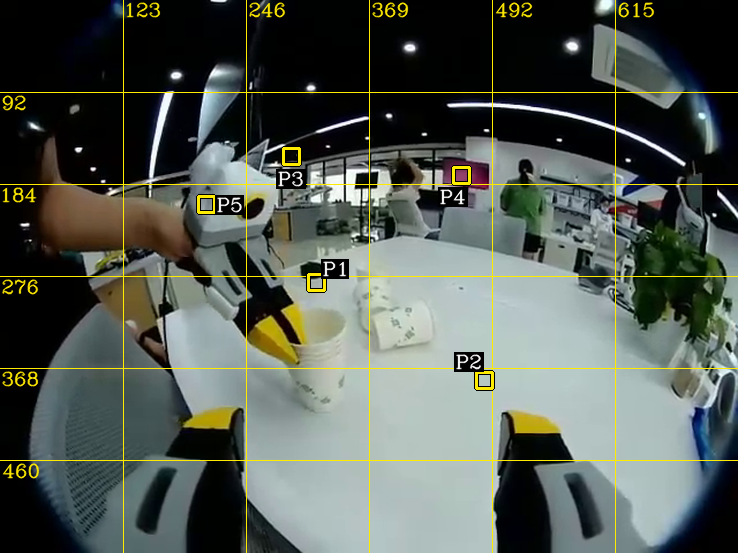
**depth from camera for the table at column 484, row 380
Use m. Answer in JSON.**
{"value_m": 0.29}

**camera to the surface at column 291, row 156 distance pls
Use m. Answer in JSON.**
{"value_m": 5.09}

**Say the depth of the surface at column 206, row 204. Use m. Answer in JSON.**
{"value_m": 0.15}

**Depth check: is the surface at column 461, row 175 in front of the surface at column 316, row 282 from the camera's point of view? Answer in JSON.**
{"value": false}

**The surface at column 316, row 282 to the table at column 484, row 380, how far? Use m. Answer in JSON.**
{"value_m": 0.48}

